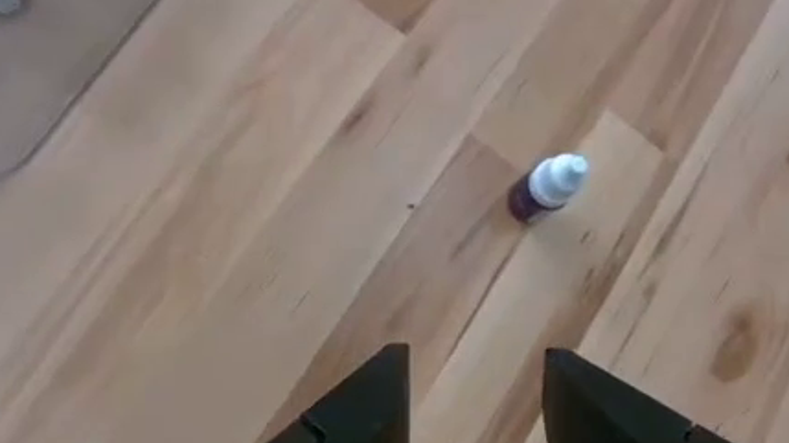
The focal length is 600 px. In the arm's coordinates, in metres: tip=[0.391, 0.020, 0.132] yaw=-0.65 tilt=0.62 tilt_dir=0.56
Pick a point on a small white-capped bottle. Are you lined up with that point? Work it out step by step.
Small white-capped bottle: pixel (548, 186)
Going straight down, the gripper lands at: (381, 395)
Offset right in the image ≈ 0.052 m
Offset up in the image ≈ 0.074 m
Image right, in the arm's axes = (cos(yaw), sin(yaw)) = (cos(-0.65), sin(-0.65)) = (0.796, -0.605)
Image up, in the arm's axes = (-sin(yaw), cos(yaw)) = (0.605, 0.796)
Move = offset right · image right + offset up · image up = 0.052 · (0.796, -0.605) + 0.074 · (0.605, 0.796) = (0.086, 0.027) m
New position = tip + move = (0.391, 0.020) + (0.086, 0.027) = (0.477, 0.047) m
Length of the move = √(0.086² + 0.027²) = 0.090 m
Lined up (within 0.02 m)? 0.090 ≥ 0.02, so no
